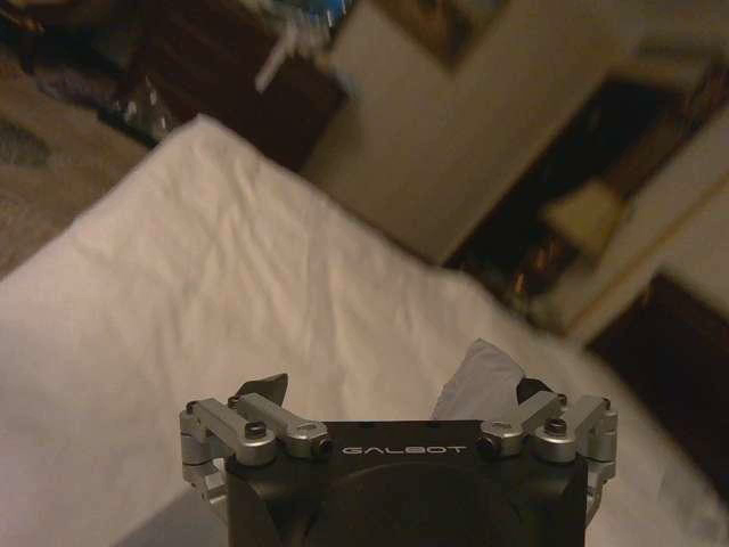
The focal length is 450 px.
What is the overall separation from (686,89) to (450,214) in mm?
1824

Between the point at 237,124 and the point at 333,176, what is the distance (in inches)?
38.40

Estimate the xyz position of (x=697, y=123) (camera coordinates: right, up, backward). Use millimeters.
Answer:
(1858, 870, -2493)

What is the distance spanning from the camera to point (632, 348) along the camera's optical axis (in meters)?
2.13

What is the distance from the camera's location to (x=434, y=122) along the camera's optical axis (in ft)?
11.53

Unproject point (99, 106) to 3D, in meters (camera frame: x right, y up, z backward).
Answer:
(-1.519, 0.981, -2.532)

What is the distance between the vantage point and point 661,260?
2.29m

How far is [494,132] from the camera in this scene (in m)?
3.60

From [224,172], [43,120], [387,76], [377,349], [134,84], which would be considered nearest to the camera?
[377,349]

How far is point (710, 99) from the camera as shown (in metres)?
2.49

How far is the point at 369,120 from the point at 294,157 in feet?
2.58

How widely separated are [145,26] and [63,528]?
288.9 cm

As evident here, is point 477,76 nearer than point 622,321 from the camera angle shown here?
No

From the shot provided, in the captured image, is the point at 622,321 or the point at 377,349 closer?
the point at 377,349

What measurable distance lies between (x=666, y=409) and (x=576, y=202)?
3.814 ft

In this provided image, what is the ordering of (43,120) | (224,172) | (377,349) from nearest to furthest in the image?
1. (377,349)
2. (224,172)
3. (43,120)

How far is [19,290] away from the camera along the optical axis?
564 millimetres

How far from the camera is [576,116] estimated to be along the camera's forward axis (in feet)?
11.55

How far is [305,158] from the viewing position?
9.902ft

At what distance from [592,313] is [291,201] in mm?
1892

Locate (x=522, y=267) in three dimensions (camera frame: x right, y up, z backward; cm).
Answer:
(94.6, 7.0, -272.0)

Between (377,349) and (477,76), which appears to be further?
(477,76)

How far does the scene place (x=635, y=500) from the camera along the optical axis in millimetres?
1085
